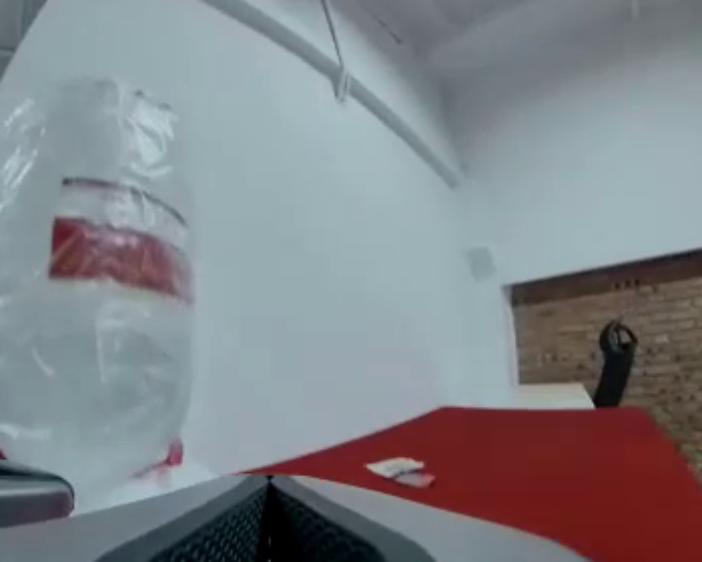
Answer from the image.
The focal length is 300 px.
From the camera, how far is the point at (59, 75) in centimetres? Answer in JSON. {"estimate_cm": 36.0}
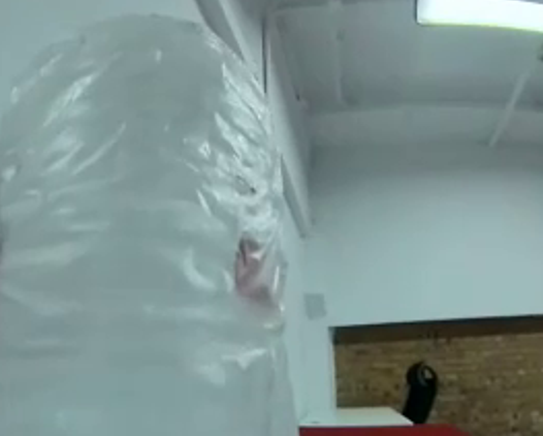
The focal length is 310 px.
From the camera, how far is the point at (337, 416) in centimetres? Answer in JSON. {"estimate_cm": 150.4}
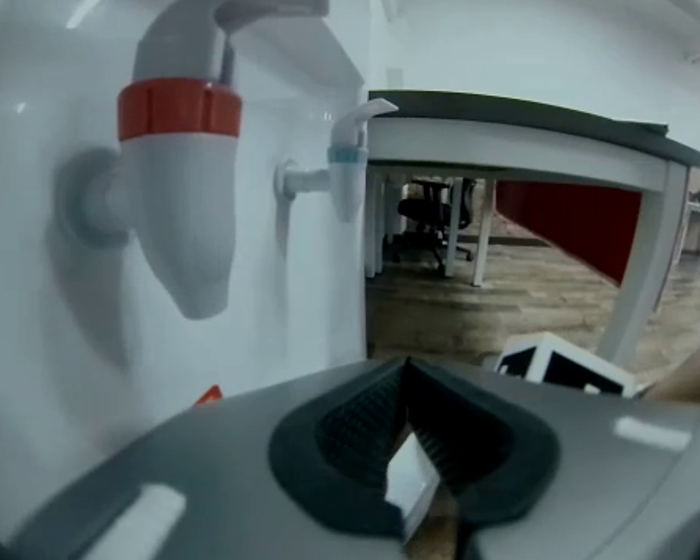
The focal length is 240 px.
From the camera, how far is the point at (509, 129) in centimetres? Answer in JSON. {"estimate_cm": 17.9}
